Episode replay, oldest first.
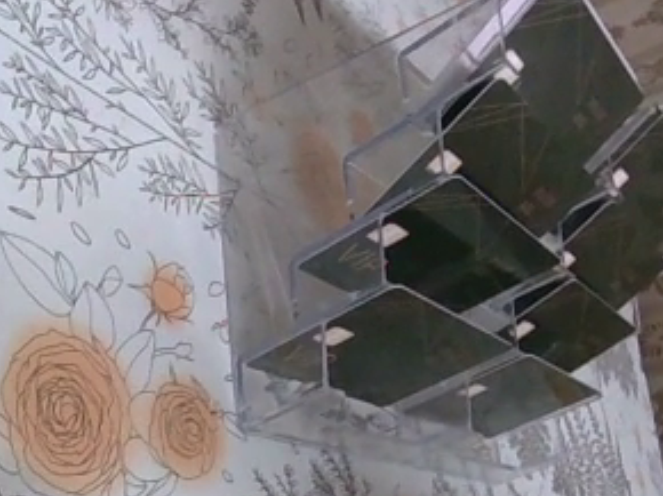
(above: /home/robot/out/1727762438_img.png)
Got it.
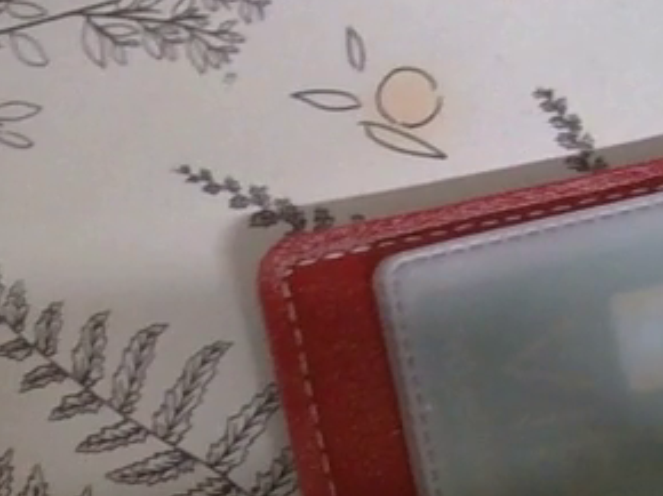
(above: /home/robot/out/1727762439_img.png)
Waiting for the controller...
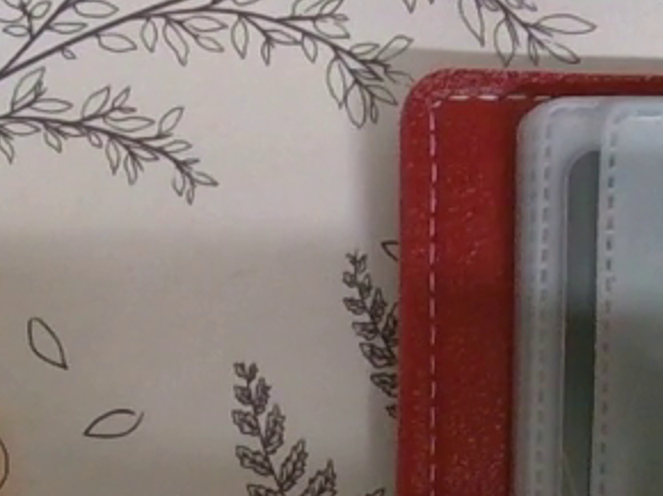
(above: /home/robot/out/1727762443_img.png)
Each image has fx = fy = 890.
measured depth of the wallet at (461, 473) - 10 cm
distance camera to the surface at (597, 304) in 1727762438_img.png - 36 cm
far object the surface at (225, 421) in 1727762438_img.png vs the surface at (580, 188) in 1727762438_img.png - the surface at (580, 188) in 1727762438_img.png
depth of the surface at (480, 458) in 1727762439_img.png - 10 cm
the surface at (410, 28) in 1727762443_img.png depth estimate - 11 cm
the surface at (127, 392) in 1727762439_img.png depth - 10 cm
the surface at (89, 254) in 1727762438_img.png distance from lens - 23 cm
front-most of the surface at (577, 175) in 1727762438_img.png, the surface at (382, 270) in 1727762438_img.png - the surface at (382, 270) in 1727762438_img.png
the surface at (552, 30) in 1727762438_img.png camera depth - 27 cm
